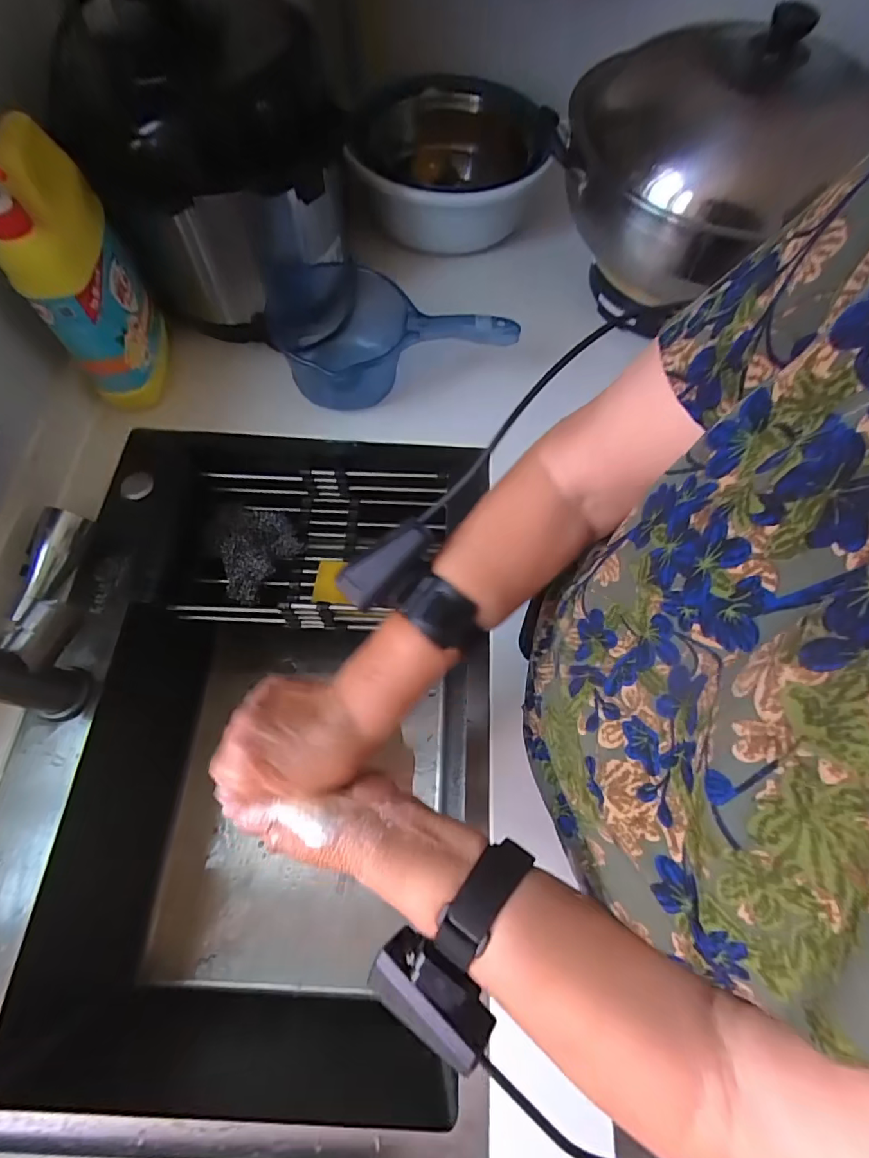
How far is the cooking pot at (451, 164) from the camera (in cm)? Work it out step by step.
Edge pixels: (345, 159), (553, 160)
Actual size ≈ 29.0 cm
Apparent size = √((553 - 345)² + (160 - 159)²) = 208 px
Focal length ≈ 490 px
Depth = focal length × actual size / apparent size = 490 × 29.0 / 208 = 68.3 cm
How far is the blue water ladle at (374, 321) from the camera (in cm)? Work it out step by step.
Edge pixels: (278, 262), (504, 346)
Actual size ≈ 29.8 cm
Apparent size = √((504 - 278)² + (346 - 262)²) = 241 px
Depth = focal length × actual size / apparent size = 490 × 29.8 / 241 = 60.6 cm
